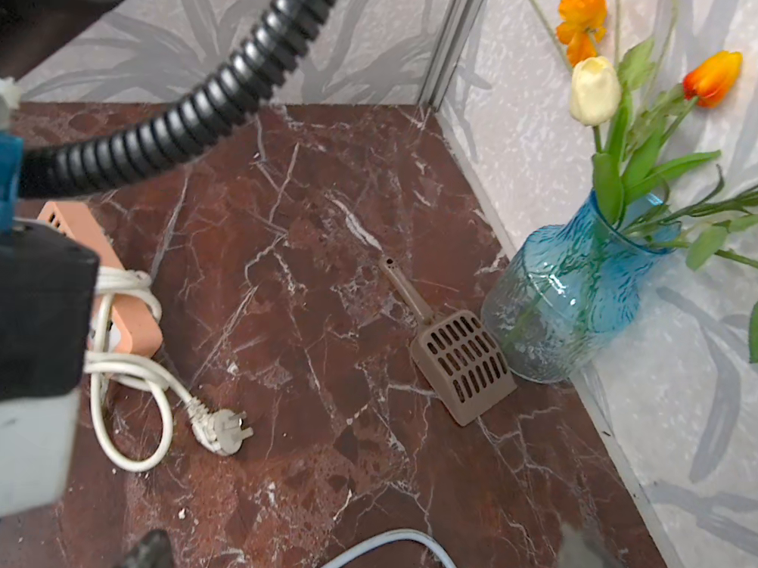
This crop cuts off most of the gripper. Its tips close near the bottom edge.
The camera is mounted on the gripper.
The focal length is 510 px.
the slotted scoop lateral side relative to the gripper: Right
lateral correction for the vase: Right
